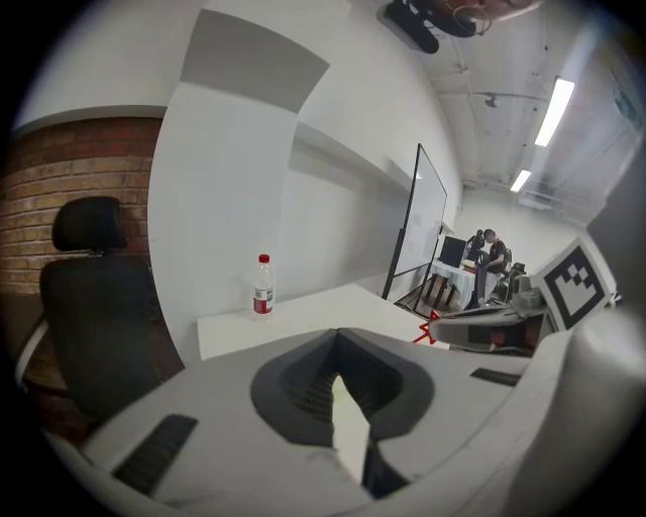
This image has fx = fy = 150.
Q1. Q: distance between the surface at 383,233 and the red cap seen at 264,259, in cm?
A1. ~98.5 cm

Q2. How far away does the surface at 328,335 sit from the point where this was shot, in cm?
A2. 9.4 cm from the camera.

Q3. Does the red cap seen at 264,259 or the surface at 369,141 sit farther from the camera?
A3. The surface at 369,141 is further away.

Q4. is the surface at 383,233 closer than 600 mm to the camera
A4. no

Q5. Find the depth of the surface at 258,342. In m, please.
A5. About 0.364 m.

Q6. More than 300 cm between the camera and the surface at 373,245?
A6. no

